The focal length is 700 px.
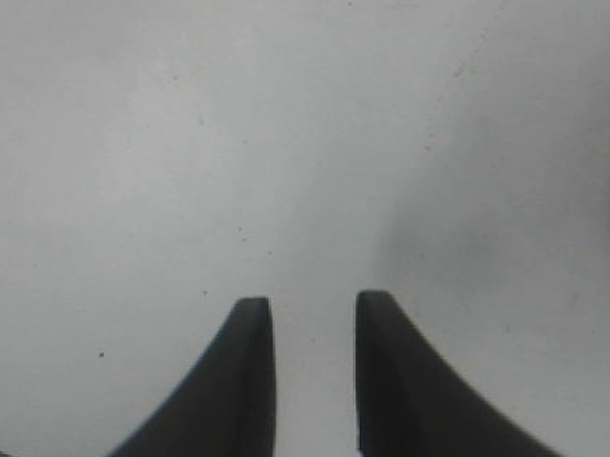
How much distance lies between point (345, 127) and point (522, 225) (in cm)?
5.4

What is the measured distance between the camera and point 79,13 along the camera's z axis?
0.615ft

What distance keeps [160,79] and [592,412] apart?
0.15 meters

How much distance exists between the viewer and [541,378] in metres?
0.20

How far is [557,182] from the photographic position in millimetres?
185

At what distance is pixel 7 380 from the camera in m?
0.22

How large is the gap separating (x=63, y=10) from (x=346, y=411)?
13.6 cm

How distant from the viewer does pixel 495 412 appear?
0.289 feet

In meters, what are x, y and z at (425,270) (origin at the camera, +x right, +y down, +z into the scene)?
(0.033, 0.011, 0.193)

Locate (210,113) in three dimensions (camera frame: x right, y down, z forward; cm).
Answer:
(-2.6, -3.2, 19.0)

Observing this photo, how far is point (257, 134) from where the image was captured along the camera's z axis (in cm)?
19.0

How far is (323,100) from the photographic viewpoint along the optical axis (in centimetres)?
18.6

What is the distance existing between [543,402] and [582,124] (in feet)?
0.25

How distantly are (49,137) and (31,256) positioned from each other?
0.120ft

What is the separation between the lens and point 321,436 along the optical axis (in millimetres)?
205

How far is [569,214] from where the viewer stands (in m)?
0.19

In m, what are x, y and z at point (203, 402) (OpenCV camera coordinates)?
(-0.012, 0.021, 0.087)

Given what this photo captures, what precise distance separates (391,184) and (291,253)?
1.32 inches
